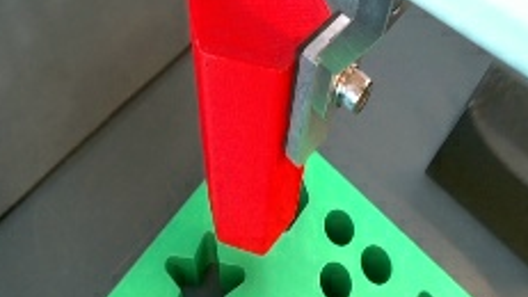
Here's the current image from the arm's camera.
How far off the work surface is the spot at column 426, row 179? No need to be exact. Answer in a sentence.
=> Measured up from the work surface, the spot at column 426, row 179 is at 0.00 metres.
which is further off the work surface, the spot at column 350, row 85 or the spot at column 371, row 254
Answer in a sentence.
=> The one that's higher is the spot at column 350, row 85.
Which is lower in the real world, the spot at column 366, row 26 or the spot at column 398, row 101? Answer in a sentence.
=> Of the spot at column 366, row 26 and the spot at column 398, row 101, the spot at column 398, row 101 is lower.
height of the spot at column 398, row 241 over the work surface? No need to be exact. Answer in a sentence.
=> The spot at column 398, row 241 is 0.05 metres above the work surface.
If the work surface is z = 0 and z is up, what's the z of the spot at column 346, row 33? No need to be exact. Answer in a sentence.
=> Relative to the work surface, the height of the spot at column 346, row 33 is 0.22 metres.
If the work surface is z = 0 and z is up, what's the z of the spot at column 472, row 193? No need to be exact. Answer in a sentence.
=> Measured up from the work surface, the spot at column 472, row 193 is at 0.02 metres.
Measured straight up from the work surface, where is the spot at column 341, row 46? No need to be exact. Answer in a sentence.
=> Relative to the work surface, the height of the spot at column 341, row 46 is 0.21 metres.
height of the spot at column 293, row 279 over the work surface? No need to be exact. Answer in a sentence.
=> The spot at column 293, row 279 is 0.05 metres above the work surface.
